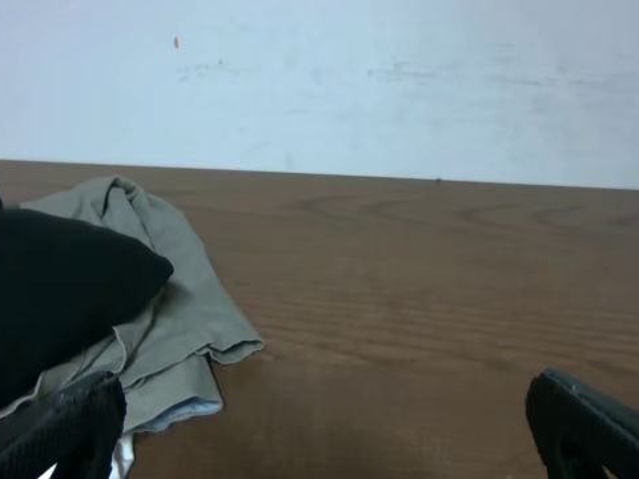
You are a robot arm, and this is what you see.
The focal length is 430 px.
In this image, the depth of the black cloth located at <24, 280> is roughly 26.3 centimetres.
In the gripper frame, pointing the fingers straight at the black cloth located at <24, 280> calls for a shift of 18.7 centimetres to the left and 6.5 centimetres down.
